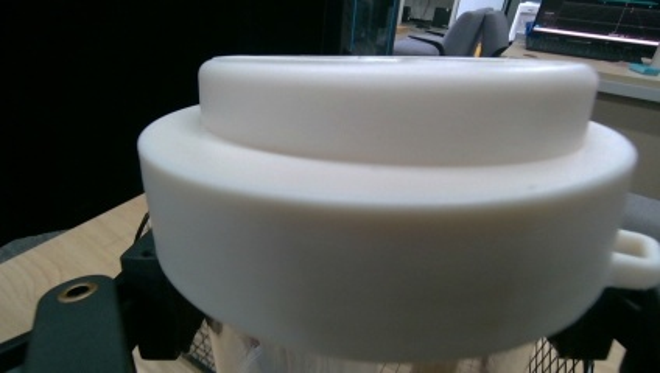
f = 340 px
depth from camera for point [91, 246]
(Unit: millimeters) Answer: Depth: 445 mm.
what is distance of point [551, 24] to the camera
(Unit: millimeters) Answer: Roughly 1523 mm.
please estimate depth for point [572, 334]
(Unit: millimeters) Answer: Somewhere near 75 mm.
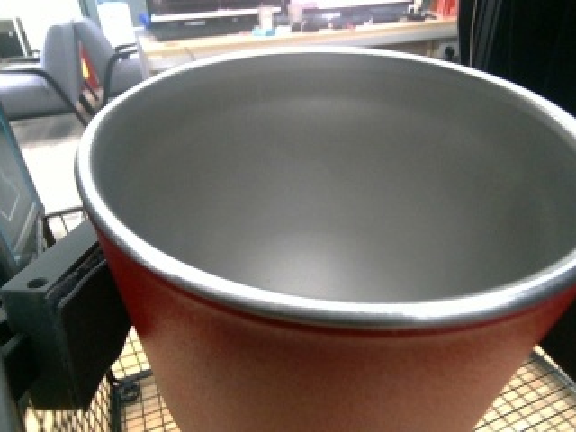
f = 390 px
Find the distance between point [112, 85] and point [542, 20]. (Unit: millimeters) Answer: roughly 3072 mm
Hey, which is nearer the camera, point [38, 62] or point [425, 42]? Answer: That would be point [425, 42].
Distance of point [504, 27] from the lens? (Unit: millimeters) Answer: It's 1163 mm away.
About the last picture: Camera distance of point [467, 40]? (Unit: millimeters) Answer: That's 1289 mm.
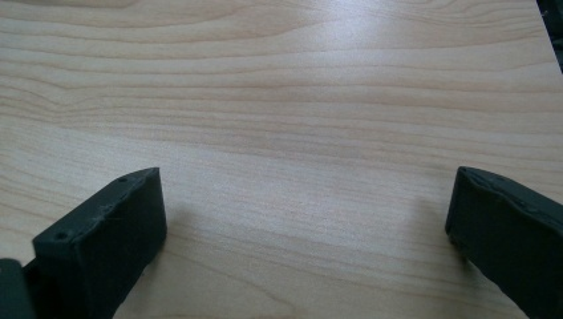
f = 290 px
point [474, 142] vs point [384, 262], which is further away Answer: Probably point [474, 142].
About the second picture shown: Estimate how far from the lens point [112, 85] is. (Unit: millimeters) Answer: Estimated at 3208 mm.
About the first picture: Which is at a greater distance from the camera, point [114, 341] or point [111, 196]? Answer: Point [111, 196] is further.
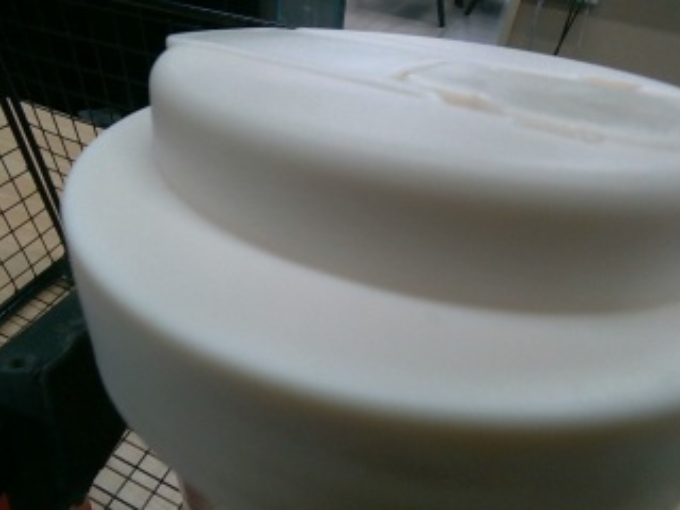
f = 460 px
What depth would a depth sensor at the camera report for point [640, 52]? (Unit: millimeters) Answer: The depth is 1160 mm.
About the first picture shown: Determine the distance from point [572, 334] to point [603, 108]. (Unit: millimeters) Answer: 1546 mm or so.
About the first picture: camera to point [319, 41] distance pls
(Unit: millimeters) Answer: 1318 mm, roughly.
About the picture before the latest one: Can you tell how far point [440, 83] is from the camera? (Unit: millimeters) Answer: Roughly 127 mm.
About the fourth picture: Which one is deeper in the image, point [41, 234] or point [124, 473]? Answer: Point [41, 234] is farther.
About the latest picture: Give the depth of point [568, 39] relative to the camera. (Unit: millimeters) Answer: It's about 1196 mm away.
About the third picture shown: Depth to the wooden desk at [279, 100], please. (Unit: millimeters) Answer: Close to 123 mm.
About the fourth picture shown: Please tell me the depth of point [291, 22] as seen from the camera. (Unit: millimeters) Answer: Roughly 1415 mm.
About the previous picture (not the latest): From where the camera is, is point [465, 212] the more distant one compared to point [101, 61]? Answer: no
